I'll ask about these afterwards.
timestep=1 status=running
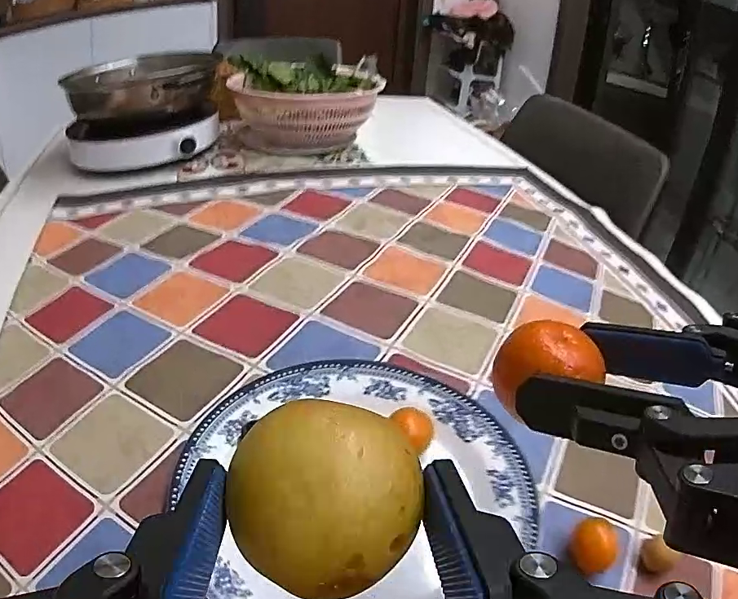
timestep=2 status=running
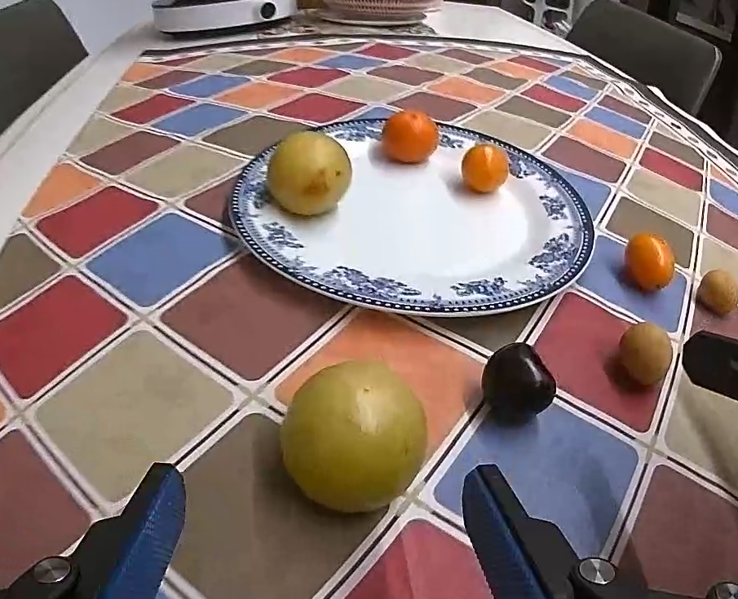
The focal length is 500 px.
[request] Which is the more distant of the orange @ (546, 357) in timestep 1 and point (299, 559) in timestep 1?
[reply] the orange @ (546, 357) in timestep 1
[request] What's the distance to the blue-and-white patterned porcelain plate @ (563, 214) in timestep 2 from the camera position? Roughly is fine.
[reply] about 29 cm
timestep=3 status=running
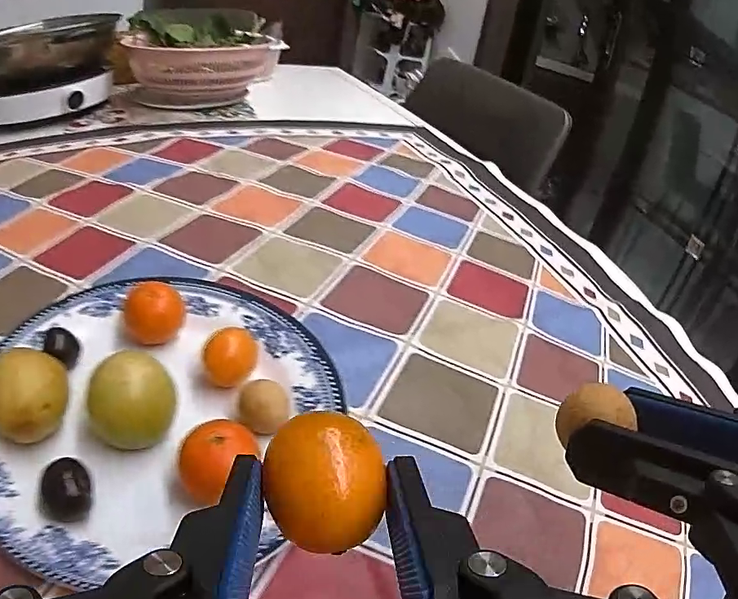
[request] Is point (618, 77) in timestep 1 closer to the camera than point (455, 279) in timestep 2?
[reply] no
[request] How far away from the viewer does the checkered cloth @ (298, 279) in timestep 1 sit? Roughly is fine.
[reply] about 46 cm
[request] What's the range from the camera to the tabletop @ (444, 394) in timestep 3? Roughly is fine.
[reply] about 31 cm
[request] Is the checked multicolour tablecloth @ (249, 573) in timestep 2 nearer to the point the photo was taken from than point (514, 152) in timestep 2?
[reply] yes
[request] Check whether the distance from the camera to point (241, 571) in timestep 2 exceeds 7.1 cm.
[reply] yes
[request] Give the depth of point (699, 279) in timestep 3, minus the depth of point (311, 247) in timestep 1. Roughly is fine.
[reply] 67 cm
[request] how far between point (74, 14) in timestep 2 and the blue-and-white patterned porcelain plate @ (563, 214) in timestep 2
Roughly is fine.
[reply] about 199 cm
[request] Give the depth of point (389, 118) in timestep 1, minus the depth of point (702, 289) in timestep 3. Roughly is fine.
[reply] -21 cm
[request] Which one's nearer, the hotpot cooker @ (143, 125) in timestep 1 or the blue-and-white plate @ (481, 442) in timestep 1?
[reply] the blue-and-white plate
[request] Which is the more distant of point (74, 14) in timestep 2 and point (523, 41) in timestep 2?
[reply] point (74, 14) in timestep 2
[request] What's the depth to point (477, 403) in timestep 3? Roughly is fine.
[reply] about 31 cm
